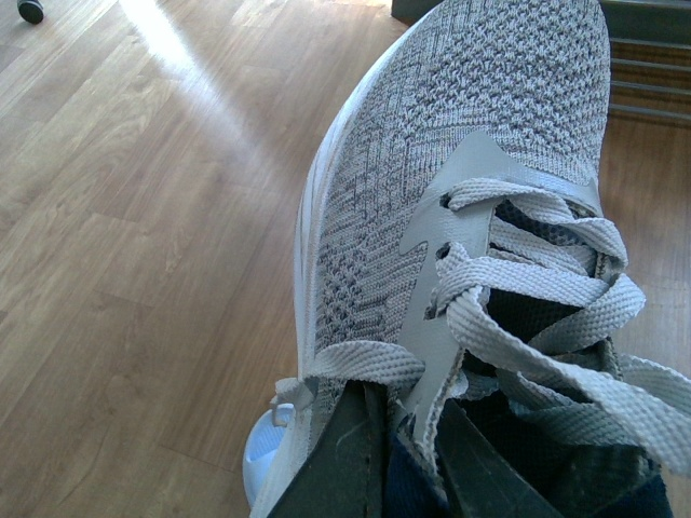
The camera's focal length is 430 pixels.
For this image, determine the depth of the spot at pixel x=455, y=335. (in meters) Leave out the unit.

0.074

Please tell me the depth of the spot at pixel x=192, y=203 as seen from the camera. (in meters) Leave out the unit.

0.747

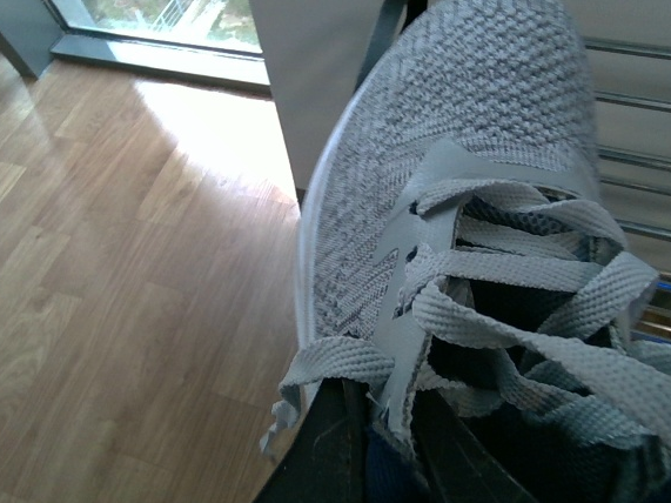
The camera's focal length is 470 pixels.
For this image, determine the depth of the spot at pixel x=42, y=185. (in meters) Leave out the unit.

1.034

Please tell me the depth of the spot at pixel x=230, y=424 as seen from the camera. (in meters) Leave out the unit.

0.724

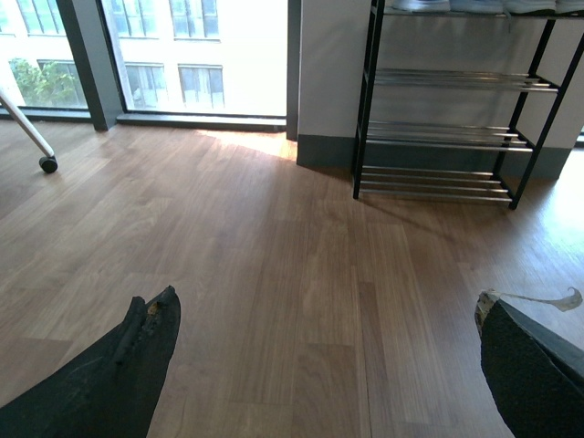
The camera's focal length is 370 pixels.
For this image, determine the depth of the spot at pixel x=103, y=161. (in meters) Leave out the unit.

1.360

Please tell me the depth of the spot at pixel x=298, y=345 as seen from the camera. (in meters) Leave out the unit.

0.696

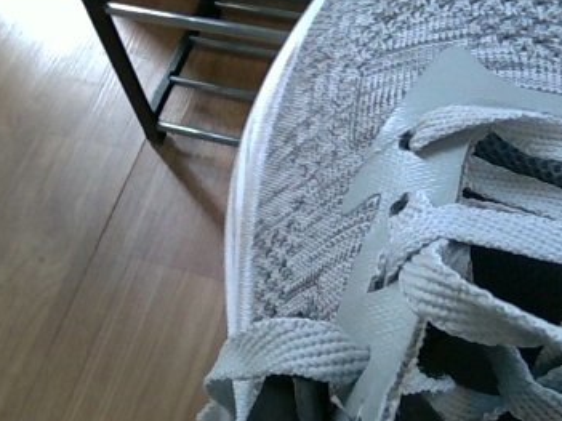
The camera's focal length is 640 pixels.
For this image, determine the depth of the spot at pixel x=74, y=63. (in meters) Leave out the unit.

0.785

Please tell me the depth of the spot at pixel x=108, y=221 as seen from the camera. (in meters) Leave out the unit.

0.668

